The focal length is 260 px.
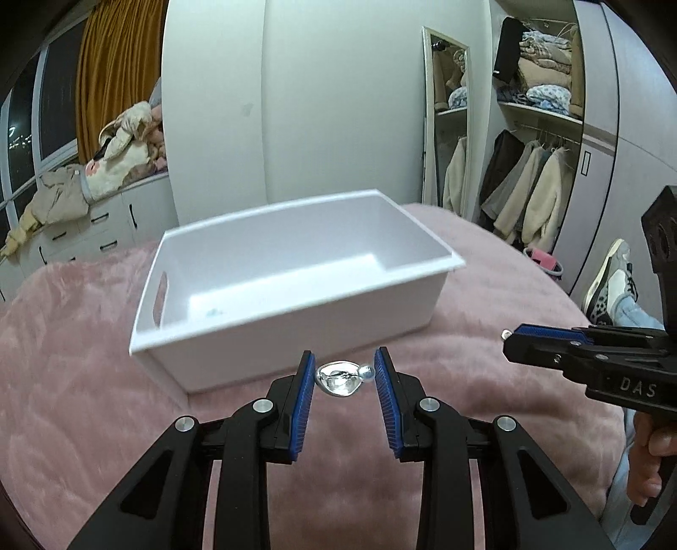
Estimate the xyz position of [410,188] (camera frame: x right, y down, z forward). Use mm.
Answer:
(390, -572, 1332)

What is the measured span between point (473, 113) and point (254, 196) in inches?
54.54

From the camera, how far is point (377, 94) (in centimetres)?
94.3

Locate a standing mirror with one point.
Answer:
[449, 122]

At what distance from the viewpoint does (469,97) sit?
108.2 centimetres

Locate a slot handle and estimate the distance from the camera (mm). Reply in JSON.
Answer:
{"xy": [160, 295], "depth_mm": 225}

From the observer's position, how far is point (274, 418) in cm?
7.5

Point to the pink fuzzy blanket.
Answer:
(85, 360)

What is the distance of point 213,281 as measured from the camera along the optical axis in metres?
0.316

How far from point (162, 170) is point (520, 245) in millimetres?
2185

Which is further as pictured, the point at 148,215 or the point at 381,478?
the point at 148,215

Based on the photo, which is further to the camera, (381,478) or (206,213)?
(206,213)

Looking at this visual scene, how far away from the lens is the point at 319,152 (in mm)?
1041

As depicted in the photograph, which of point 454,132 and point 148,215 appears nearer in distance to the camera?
point 148,215

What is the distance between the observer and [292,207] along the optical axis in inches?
11.76

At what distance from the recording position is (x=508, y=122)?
1229 millimetres

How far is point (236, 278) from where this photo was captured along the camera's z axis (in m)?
0.328

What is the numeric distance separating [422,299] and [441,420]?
0.604 ft

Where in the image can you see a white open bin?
(296, 291)

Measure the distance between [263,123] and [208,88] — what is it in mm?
286

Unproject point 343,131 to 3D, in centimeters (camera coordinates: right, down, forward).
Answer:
(1.4, -72.2, 101.6)

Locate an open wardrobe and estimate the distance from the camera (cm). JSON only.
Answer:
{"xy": [538, 139], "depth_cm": 118.0}
